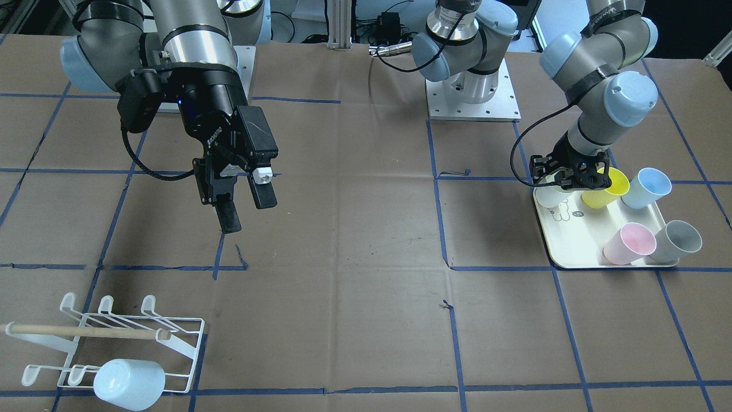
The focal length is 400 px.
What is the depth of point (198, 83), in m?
0.432
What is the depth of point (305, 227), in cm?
89.7
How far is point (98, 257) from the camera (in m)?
0.833
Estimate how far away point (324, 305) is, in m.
0.809
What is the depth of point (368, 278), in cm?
84.6
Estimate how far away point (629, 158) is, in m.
1.042
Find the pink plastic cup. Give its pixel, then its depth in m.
(633, 241), 0.873 m
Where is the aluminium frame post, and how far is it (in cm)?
(339, 12), 109.2 cm
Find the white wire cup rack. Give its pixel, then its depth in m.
(95, 341), 0.754 m
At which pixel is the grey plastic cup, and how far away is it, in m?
(676, 238), 0.878 m
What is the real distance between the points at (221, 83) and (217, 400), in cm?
56.7
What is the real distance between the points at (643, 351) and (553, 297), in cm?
19.2
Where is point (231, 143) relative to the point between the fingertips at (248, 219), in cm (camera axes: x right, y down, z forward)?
-1.3, -8.2, -1.7
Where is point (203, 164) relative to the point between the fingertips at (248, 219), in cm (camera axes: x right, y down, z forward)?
-7.0, -6.7, 4.8
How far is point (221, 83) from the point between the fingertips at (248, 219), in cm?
15.3
